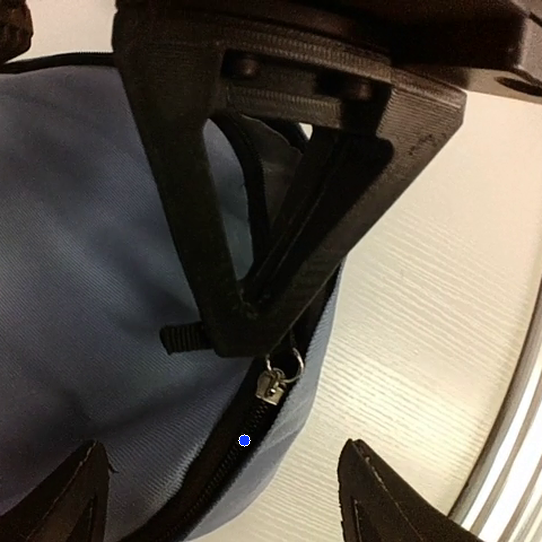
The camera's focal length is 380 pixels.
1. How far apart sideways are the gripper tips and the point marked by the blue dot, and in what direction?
Right by 0.2 in.
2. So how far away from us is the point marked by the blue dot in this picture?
4.7 in.
